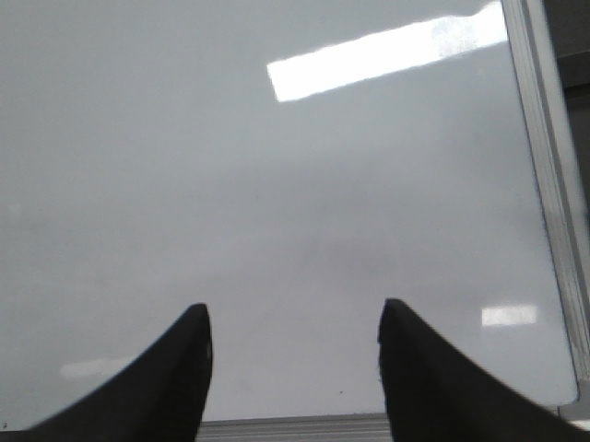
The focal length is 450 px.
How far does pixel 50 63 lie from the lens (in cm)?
31.5

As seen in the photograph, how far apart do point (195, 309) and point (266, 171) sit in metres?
0.175

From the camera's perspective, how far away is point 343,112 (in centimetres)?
26.8

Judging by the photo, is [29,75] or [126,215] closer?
[126,215]

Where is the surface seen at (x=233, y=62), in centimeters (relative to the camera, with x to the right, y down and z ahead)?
(-4.1, -9.4, 28.4)

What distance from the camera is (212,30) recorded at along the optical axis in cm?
28.9

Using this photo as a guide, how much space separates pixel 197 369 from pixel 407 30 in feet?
0.752

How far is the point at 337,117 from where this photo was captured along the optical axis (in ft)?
0.880

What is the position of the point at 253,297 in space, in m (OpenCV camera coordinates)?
(-0.028, 0.053, 0.274)

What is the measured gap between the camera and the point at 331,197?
26.6 cm

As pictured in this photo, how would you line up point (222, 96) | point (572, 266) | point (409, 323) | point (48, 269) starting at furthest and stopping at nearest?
point (48, 269) → point (222, 96) → point (572, 266) → point (409, 323)

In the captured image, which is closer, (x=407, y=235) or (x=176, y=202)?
(x=407, y=235)

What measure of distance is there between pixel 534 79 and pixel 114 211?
26.4cm

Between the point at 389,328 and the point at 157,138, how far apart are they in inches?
9.13

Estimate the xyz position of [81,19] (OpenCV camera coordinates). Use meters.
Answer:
(-0.148, -0.130, 0.310)

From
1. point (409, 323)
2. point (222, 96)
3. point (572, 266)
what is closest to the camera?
point (409, 323)

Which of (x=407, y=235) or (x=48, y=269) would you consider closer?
(x=407, y=235)

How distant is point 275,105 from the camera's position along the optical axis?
277 millimetres

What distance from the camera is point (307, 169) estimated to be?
10.64 inches

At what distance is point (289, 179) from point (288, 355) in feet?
0.345

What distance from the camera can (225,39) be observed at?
286 millimetres

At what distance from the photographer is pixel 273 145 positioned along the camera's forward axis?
276 mm

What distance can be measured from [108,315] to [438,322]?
20.6cm
